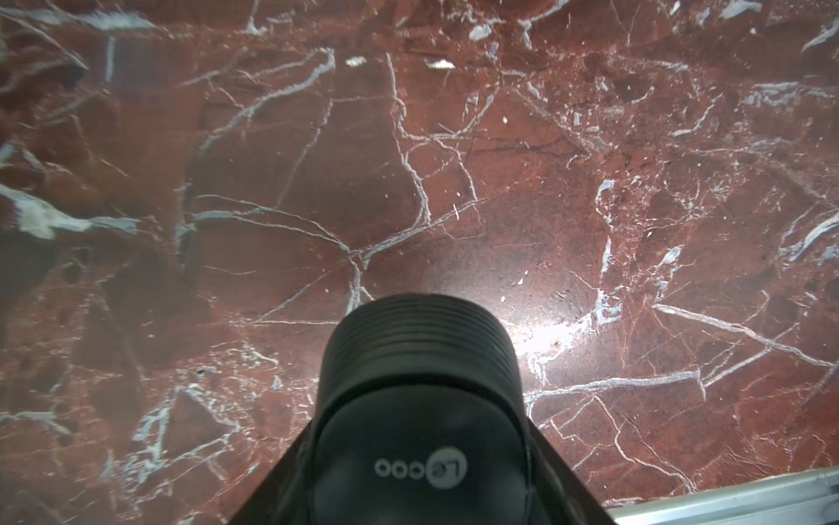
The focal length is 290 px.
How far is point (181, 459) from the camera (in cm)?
19.4
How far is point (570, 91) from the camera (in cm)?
17.7
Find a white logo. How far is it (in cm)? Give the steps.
Position in the image: (444, 469)
Edges: (393, 477), (466, 464)
Size in the image = √((466 − 393)² + (477 − 464)²) = 74 px
True size ≈ 1.6 cm
Depth = focal length × true size ÷ size in the image = 290 × 1.6 ÷ 74 = 6.3 cm
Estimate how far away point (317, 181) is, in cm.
17.6
